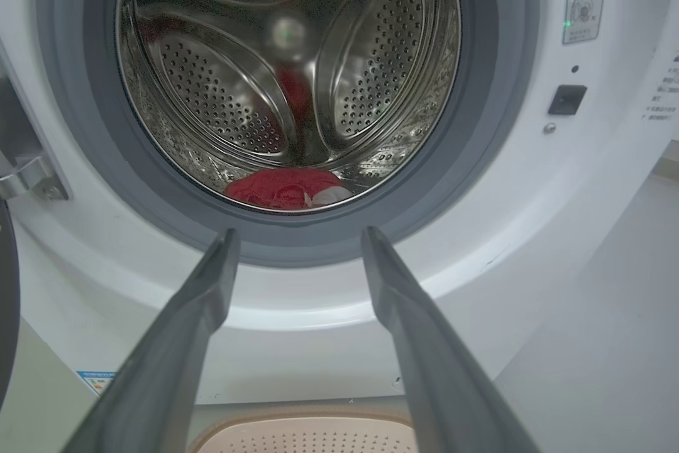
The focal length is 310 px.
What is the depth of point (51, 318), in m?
0.325
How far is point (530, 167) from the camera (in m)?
0.261
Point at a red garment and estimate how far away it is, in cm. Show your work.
Pixel: (276, 187)
Edges: (226, 188), (325, 188)
Span in the image = 325 − 226 = 99 px
Actual span ≈ 12.2 cm
Depth = focal length × actual span / span in the image = 310 × 12.2 / 99 = 38.2 cm
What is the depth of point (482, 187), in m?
0.274
